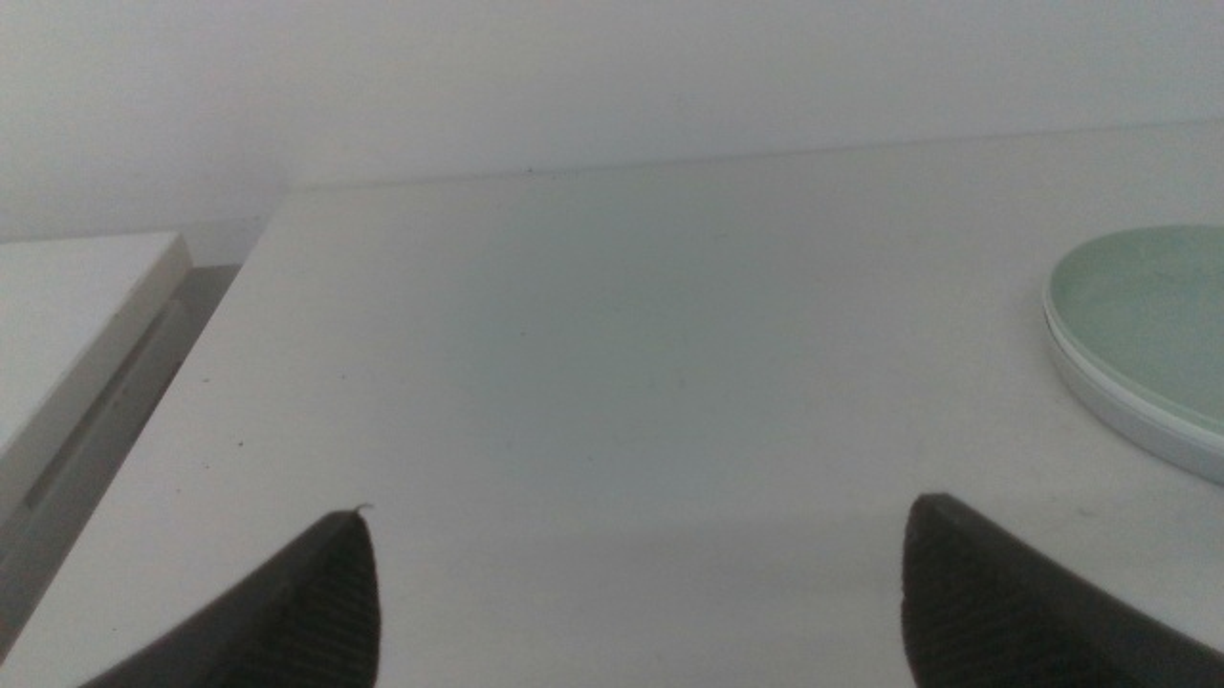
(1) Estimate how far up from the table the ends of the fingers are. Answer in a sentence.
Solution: The tips are 0.14 m up.
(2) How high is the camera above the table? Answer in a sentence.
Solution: It's 0.23 m up.
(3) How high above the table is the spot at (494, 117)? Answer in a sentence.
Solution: It's 0.04 m up.
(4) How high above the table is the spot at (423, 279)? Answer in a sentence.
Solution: It's 0.00 m up.
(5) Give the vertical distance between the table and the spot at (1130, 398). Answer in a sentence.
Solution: It's 0.02 m up.
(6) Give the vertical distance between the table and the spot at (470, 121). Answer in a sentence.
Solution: It's 0.04 m up.
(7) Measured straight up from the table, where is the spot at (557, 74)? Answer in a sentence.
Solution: Its height is 0.07 m.
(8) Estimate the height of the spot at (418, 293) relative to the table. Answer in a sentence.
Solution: Its height is 0.00 m.
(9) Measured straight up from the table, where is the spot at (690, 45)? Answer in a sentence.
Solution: It's 0.08 m up.
